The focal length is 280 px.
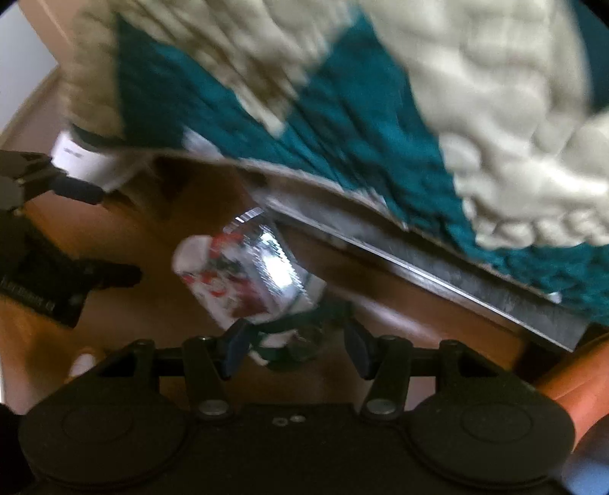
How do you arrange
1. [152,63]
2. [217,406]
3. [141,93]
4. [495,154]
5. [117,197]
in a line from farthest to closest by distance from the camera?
[117,197] > [141,93] > [152,63] > [495,154] > [217,406]

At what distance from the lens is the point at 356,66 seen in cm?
8.1

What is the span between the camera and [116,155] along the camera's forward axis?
30.2cm

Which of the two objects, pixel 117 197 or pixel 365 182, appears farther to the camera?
pixel 117 197

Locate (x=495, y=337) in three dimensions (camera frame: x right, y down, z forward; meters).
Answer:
(0.273, 0.108, 0.313)

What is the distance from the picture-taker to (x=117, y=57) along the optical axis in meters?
0.117

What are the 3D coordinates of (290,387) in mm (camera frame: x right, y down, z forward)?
(-9, 162, 334)

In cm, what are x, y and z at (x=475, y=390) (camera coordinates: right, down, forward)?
(4.5, 3.3, 5.6)

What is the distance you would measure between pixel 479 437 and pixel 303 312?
29.1cm

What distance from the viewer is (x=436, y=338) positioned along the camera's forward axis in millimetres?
330

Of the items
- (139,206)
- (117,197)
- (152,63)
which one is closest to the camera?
(152,63)

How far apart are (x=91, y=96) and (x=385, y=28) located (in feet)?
0.658

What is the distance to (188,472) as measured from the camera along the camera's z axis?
36mm

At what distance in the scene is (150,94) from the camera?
0.493 ft

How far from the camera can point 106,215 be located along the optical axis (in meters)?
0.480

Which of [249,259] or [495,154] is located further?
[249,259]

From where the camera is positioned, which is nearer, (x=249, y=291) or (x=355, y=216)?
(x=355, y=216)

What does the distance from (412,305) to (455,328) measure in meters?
0.070

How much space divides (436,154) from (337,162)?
0.067 metres

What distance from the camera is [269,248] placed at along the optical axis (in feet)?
1.133

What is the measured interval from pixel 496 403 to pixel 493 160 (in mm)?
82

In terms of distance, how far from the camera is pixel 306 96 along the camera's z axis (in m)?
0.114
